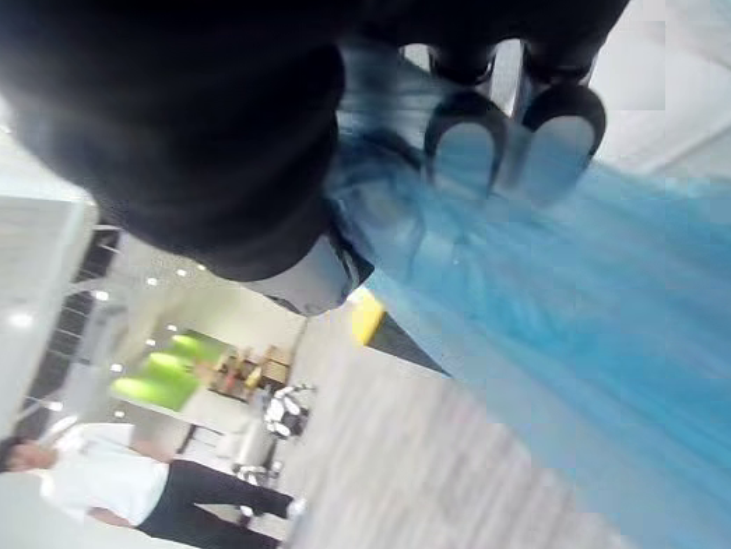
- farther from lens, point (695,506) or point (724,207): Point (724,207)
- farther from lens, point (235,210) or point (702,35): Point (702,35)
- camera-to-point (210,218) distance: 2.6 inches
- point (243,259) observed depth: 3.1 inches
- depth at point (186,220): 2.5 inches
